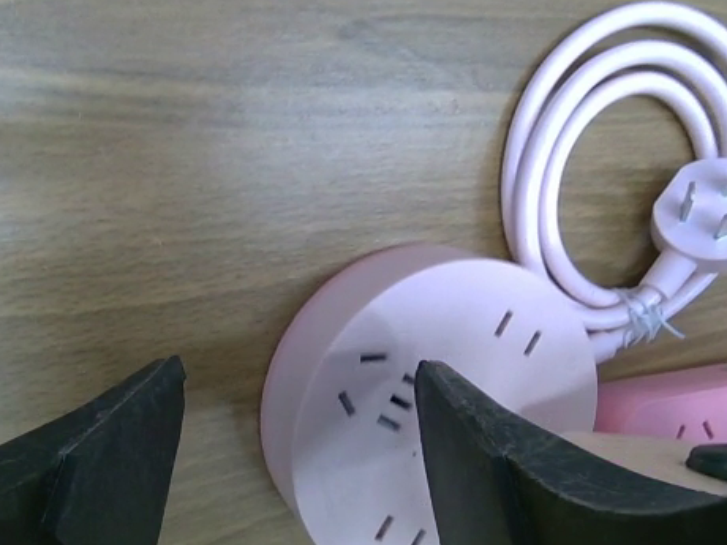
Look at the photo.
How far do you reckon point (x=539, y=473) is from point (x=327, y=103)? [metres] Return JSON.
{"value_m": 0.122}

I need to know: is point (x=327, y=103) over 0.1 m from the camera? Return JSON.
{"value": true}

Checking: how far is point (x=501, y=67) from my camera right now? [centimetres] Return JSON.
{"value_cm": 19.4}

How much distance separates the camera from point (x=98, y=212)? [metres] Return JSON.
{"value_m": 0.151}

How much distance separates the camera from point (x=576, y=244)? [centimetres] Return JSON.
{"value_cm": 21.8}

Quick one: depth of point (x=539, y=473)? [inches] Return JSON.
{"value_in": 3.1}

